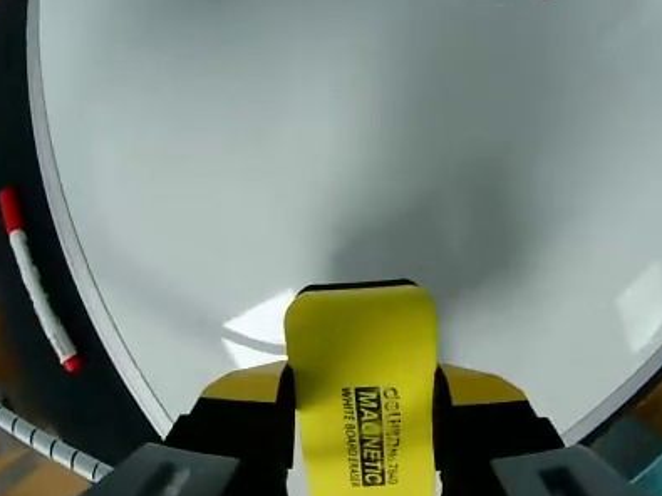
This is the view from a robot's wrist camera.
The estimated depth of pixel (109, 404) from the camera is 189 millimetres.
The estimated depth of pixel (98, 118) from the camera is 176 millimetres.
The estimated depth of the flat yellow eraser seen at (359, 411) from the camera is 96 millimetres.
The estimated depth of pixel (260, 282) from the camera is 172 millimetres.
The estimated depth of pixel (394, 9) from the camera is 159 millimetres.
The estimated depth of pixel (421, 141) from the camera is 162 millimetres.
